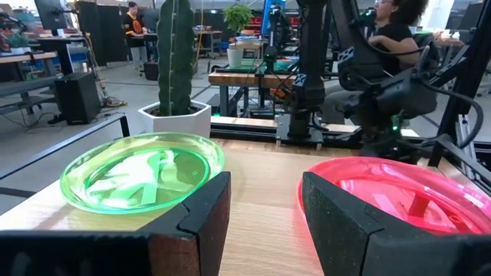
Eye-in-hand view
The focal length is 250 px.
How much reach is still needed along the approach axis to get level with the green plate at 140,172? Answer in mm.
About 151 millimeters

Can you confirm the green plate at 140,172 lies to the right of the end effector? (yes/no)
No

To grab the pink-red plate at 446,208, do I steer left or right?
Right

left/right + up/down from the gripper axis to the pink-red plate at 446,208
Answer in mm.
159 millimeters right / 71 millimeters down

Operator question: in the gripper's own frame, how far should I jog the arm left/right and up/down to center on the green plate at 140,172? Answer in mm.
130 millimeters left / 74 millimeters down

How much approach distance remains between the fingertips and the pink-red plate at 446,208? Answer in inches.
About 3.2 inches

